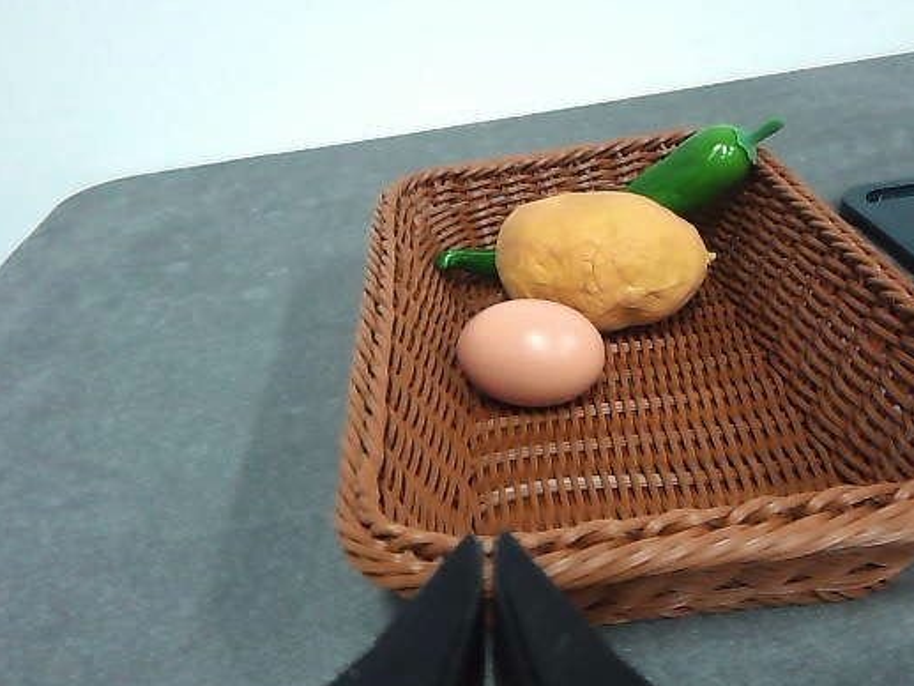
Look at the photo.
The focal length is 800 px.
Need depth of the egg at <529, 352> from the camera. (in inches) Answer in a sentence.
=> The camera sees the egg at <529, 352> at a depth of 12.1 inches.
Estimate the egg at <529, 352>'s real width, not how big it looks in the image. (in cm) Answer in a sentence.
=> Edge to edge, the egg at <529, 352> spans 5.8 centimeters.
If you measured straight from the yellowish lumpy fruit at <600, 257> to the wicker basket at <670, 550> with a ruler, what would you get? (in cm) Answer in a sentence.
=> The segment joining the yellowish lumpy fruit at <600, 257> and the wicker basket at <670, 550> has a length of 16.6 centimeters.
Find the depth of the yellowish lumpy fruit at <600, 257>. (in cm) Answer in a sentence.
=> The camera is separated from the yellowish lumpy fruit at <600, 257> by 33.4 centimeters.
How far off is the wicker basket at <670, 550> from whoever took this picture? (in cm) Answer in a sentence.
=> The distance between the lens and the wicker basket at <670, 550> is 19.4 centimeters.
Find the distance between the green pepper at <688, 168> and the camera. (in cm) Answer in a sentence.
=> In camera coordinates, the green pepper at <688, 168> has a depth of 38.3 centimeters.
